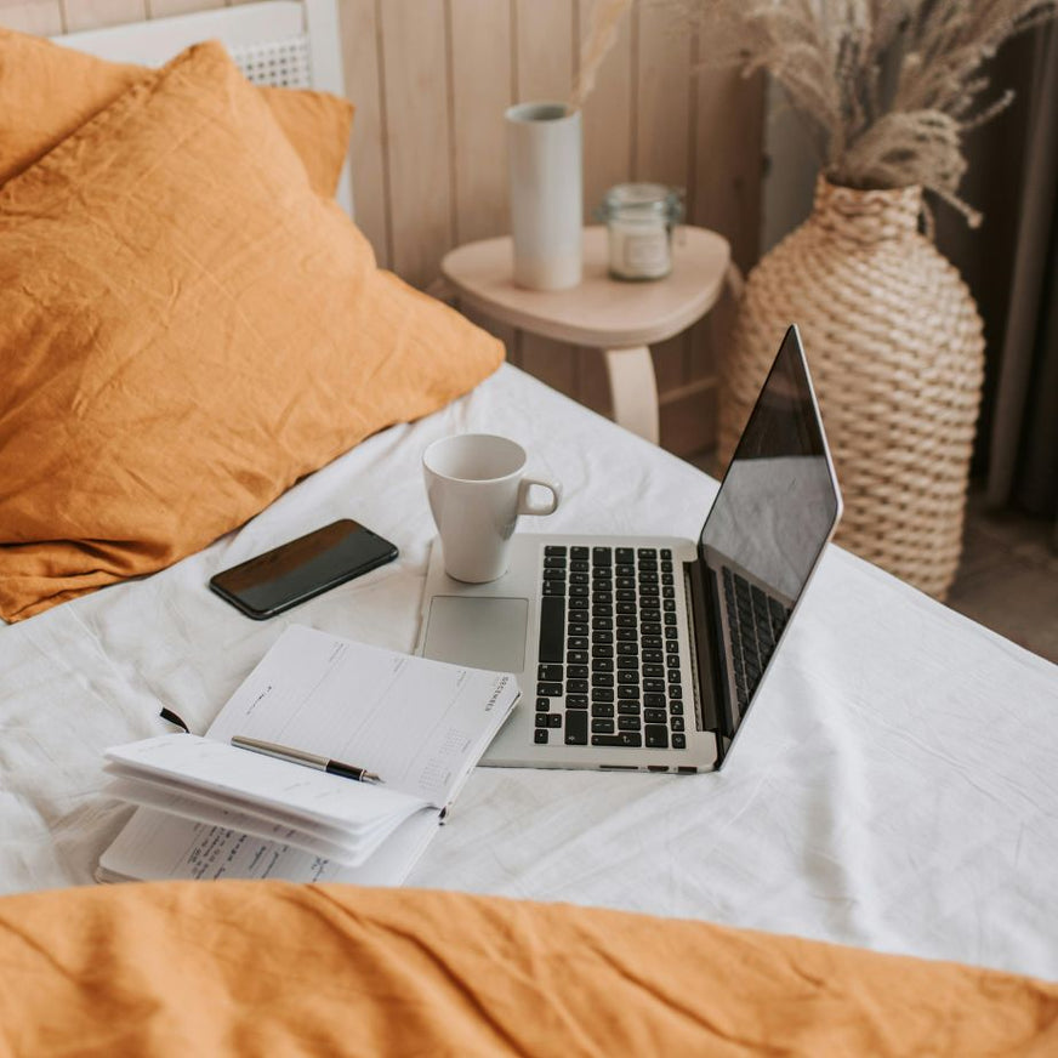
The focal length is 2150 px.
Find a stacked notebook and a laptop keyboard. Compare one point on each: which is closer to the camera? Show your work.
Stacked notebook: at (295, 798), depth ≈ 159.4 cm
Laptop keyboard: at (608, 649), depth ≈ 184.6 cm
Depths: 159.4 < 184.6
Closer to the camera: stacked notebook
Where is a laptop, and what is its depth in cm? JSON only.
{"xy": [654, 608], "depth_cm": 189.3}
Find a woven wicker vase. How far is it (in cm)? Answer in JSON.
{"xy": [871, 371], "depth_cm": 269.7}
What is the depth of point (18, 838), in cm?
167.4
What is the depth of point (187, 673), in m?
1.855
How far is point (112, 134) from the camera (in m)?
2.225
